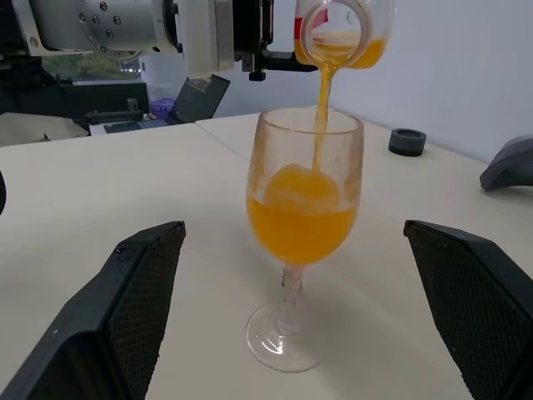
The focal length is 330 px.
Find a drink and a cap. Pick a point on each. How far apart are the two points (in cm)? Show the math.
Drink: at (301, 224), depth ≈ 17.9 cm
Cap: at (408, 142), depth ≈ 58.6 cm
Gap across the image ≈ 26.8 cm
Depth gap = 58.6 − 17.9 = 40.7 cm
Distance = √(gap across the image² + depth gap²) = √(26.8² + 40.7²) = 48.7 cm
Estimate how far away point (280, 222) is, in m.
0.182
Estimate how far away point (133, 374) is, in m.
0.066
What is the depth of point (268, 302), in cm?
28.6
